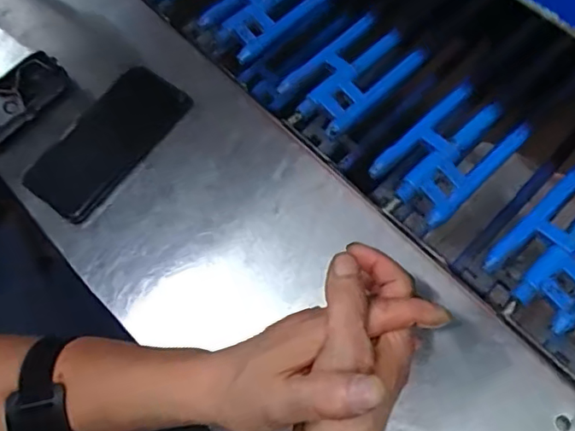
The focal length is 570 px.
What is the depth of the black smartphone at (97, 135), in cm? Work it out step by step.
Edges: (165, 79), (47, 203)
Real size across the line of sight ≈ 16.4 cm
Apparent size = √((165 - 47)² + (203 - 79)²) = 171 px
Depth = focal length × real size / apparent size = 570 × 16.4 / 171 = 54.7 cm
